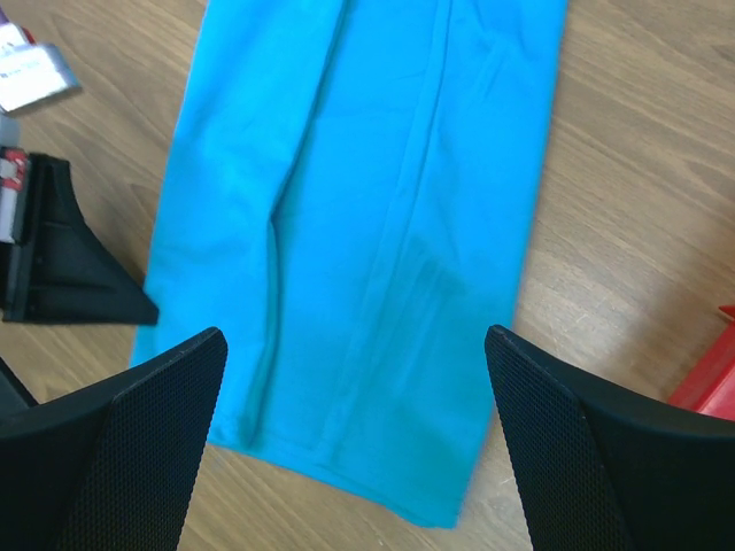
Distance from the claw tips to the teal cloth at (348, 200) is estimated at 6 inches.
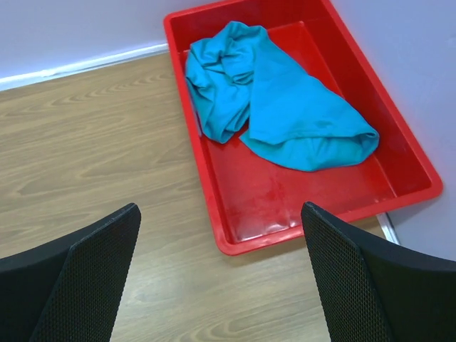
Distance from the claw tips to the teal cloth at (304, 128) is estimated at 13 inches.
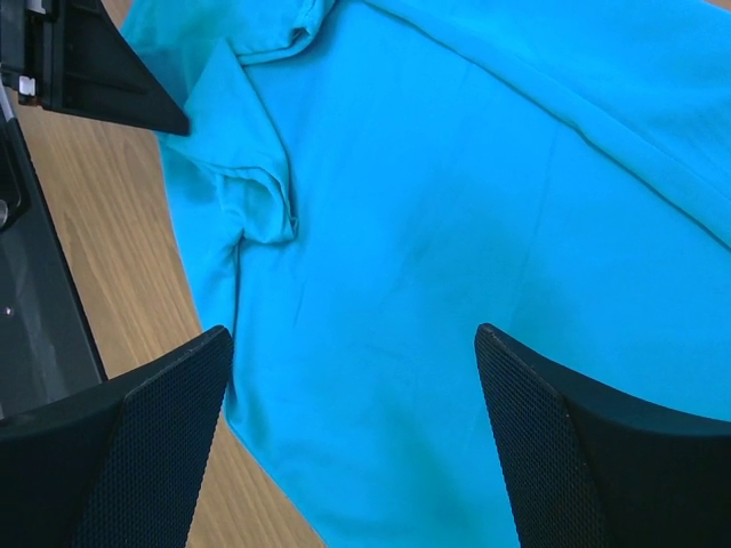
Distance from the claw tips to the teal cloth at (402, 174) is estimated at 6 inches.
